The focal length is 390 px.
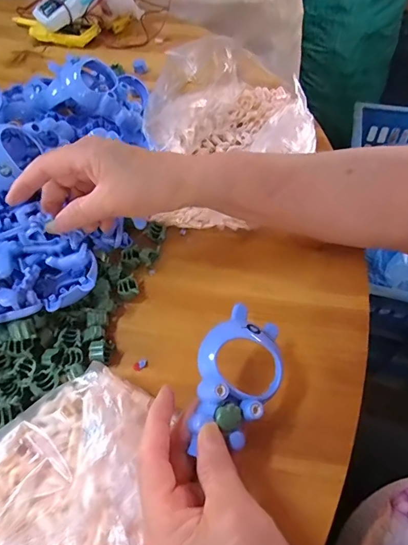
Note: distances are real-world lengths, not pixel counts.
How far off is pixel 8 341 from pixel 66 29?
1.818ft

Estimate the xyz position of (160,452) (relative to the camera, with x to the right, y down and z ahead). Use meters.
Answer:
(-0.024, 0.101, 0.222)

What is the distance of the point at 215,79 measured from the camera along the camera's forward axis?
441 mm

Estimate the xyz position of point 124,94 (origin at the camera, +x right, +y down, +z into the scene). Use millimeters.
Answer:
(-84, -189, 415)

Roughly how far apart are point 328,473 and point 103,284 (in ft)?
0.740

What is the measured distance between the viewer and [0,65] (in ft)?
1.974

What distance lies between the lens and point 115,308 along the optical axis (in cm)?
33.1

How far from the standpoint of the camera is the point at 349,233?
13.01 inches

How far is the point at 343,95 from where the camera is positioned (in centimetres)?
141.0

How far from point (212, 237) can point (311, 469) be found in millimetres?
210

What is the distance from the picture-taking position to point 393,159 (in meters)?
0.292

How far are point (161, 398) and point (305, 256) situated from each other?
0.613ft

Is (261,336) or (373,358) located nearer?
(261,336)

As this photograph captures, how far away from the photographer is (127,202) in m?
0.280

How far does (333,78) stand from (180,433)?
1459 millimetres

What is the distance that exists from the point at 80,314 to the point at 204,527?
7.61 inches

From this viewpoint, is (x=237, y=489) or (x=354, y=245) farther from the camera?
(x=354, y=245)

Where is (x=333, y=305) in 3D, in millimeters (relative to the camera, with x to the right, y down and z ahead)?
(110, 28, 329)

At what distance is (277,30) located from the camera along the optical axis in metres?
0.769

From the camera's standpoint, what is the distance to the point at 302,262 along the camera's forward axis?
0.351 m

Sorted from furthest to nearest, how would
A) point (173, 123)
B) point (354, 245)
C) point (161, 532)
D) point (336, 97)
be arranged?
point (336, 97)
point (173, 123)
point (354, 245)
point (161, 532)

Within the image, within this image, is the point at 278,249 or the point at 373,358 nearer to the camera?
the point at 278,249

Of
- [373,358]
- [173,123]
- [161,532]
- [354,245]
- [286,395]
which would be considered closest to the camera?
[161,532]
